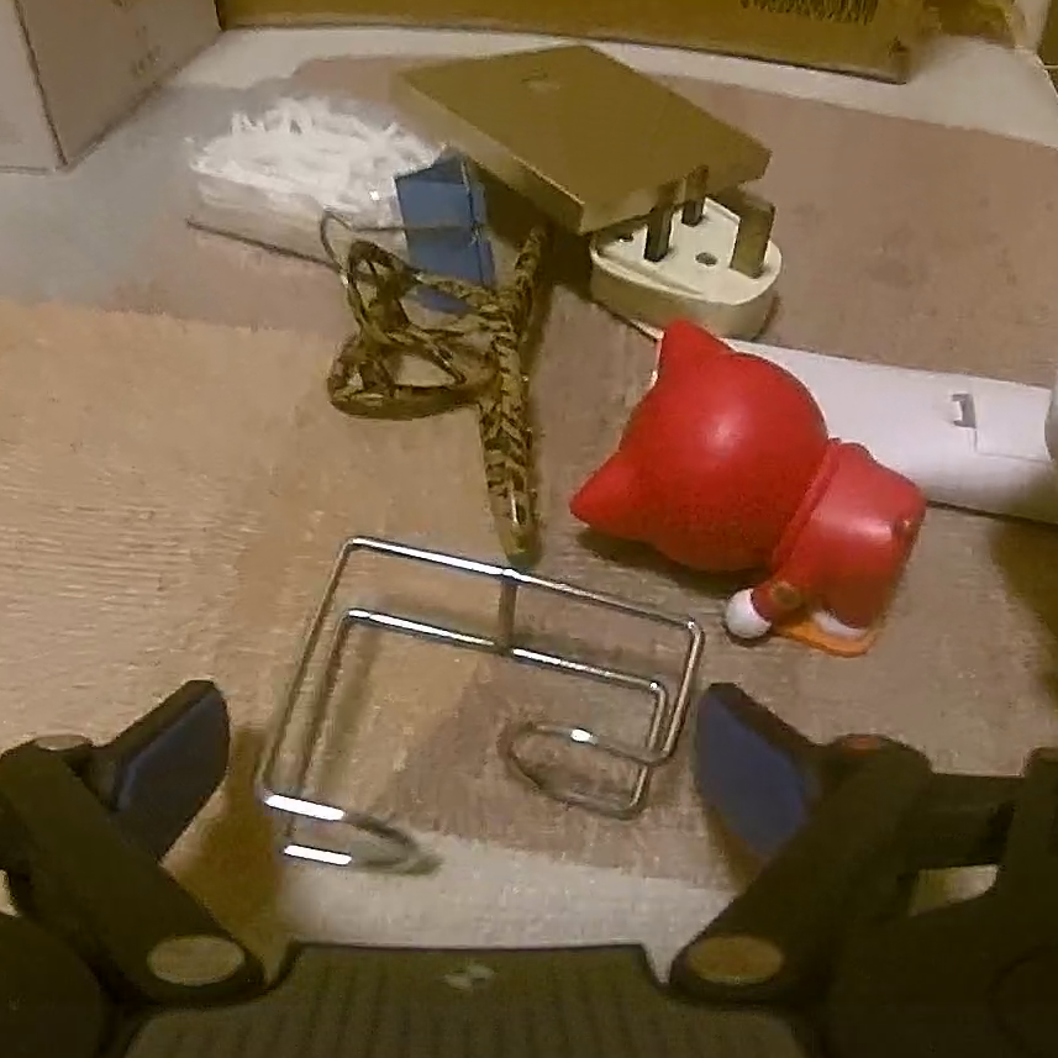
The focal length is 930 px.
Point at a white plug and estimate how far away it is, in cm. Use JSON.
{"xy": [690, 266], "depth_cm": 23.7}
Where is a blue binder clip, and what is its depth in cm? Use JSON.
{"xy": [449, 216], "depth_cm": 22.8}
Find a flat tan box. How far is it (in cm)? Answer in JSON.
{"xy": [579, 136], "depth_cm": 25.0}
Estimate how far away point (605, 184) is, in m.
0.23
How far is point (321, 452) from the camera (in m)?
0.22
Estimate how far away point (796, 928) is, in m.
0.06
